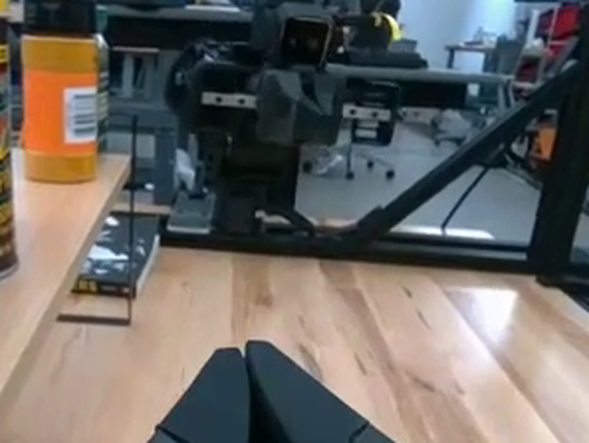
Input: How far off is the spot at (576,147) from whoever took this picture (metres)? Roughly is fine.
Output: around 0.84 m
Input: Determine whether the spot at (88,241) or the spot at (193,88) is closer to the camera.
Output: the spot at (88,241)
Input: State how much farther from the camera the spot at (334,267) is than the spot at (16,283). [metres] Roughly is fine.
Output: around 0.53 m
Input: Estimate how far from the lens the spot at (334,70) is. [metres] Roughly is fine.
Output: around 0.60 m
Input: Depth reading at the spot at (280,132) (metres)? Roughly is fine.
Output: around 0.56 m
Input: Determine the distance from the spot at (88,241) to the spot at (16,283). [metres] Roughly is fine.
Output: around 0.07 m
